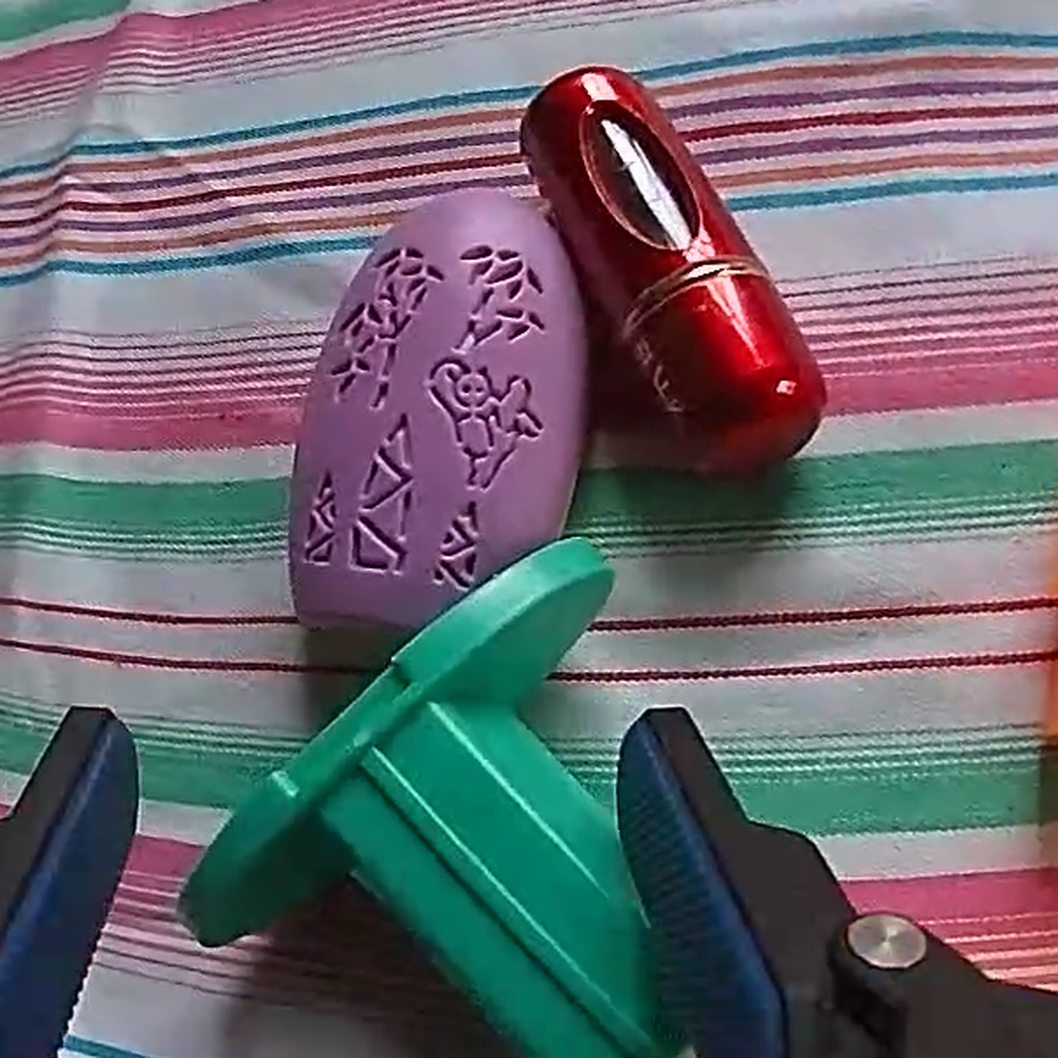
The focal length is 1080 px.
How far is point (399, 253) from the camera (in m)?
0.165
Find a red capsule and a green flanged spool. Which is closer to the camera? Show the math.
Red capsule: at (664, 267), depth: about 15.0 cm
Green flanged spool: at (450, 829), depth: about 11.9 cm
Depths: 11.9 < 15.0
Closer to the camera: green flanged spool
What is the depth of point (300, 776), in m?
0.125
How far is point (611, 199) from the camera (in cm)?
15.8
